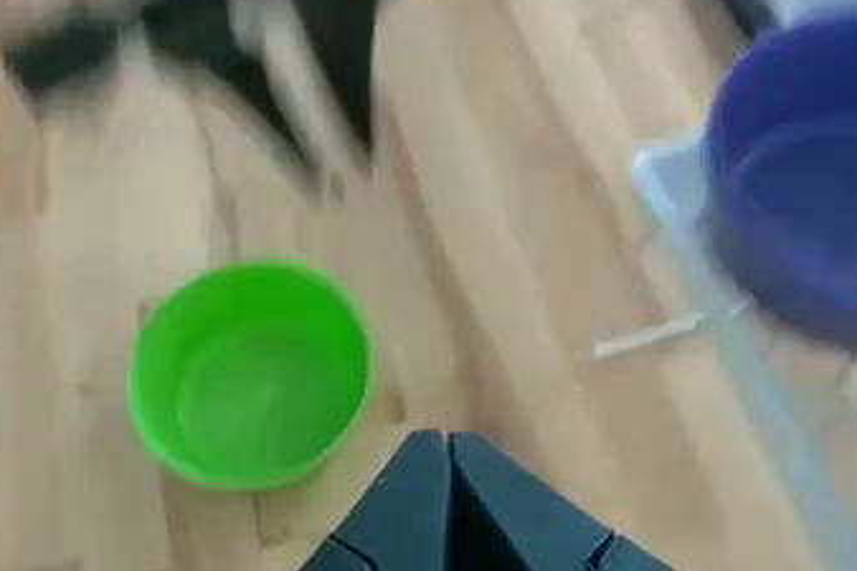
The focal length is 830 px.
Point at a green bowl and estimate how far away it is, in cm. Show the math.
Pixel: (249, 366)
Edge pixels: (130, 376), (368, 376)
Size in the image = 368 − 130 = 238 px
Actual size ≈ 11.7 cm
Distance from the camera = focal length × actual size / size in the image = 830 × 11.7 / 238 = 40.8 cm
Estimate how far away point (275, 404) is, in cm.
43.1
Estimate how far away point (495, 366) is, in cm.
43.6
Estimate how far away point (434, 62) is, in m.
0.535
